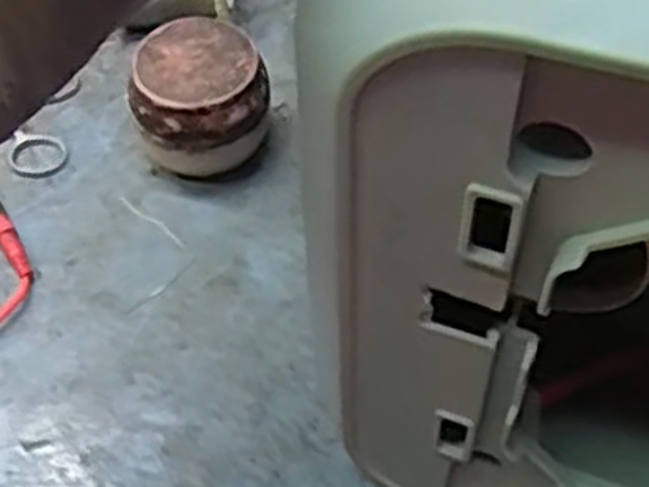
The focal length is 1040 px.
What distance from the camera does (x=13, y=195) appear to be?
477 millimetres

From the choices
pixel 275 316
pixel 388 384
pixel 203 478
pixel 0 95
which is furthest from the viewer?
pixel 275 316

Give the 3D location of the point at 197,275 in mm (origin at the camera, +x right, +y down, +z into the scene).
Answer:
(-56, 14, 453)

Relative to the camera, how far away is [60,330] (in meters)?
0.438

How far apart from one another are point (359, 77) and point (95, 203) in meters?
0.300

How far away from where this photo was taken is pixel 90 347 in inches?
17.00

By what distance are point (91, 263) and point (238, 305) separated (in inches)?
2.76

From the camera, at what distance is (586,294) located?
1.018 feet

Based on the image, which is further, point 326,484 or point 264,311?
point 264,311

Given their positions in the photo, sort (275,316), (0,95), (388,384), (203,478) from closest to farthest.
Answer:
(0,95) → (388,384) → (203,478) → (275,316)

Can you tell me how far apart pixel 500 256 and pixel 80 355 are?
0.789ft

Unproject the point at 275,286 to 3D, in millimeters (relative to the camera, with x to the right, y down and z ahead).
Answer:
(-21, 19, 453)

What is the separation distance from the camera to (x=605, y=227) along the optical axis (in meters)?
0.225

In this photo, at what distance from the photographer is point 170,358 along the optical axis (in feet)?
1.402

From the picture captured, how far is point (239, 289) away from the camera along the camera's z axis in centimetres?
45.1

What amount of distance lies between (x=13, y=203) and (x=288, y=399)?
163mm

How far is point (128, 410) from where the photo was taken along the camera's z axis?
1.357 ft

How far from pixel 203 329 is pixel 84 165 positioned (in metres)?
0.111

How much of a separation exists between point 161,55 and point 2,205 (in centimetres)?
10.3

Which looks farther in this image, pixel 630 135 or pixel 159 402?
pixel 159 402

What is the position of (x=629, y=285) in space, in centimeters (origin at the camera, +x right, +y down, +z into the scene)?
(8.6, 1.2, 30.4)

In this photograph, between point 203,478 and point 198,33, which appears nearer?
point 203,478

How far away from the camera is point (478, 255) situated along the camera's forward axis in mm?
242
